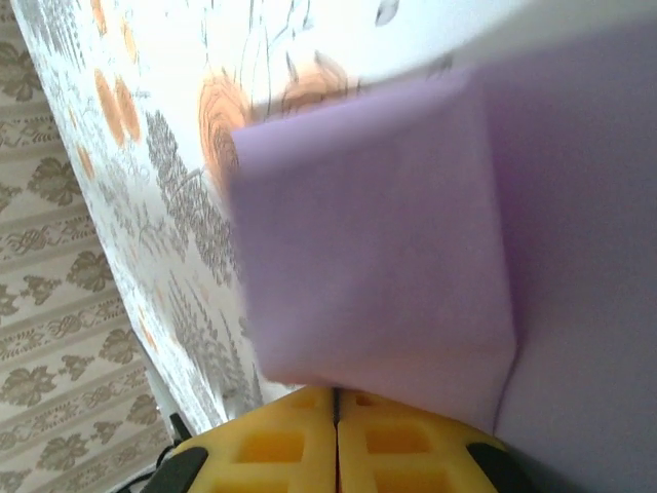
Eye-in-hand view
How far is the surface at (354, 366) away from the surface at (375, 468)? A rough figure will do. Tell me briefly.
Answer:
Roughly 2 centimetres.
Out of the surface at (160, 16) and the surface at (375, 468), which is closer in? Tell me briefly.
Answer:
Should be the surface at (375, 468).
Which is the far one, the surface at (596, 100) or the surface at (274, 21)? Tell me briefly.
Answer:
The surface at (274, 21) is further.
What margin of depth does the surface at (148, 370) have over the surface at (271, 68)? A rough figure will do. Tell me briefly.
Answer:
Roughly 57 centimetres farther from the camera.
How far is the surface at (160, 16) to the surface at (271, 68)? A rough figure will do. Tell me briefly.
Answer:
Best guess: 6 centimetres.
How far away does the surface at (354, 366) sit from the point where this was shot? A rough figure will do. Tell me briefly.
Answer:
The surface at (354, 366) sits about 8 centimetres away.
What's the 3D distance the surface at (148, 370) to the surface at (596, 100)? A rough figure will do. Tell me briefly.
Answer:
Straight line: 73 centimetres.
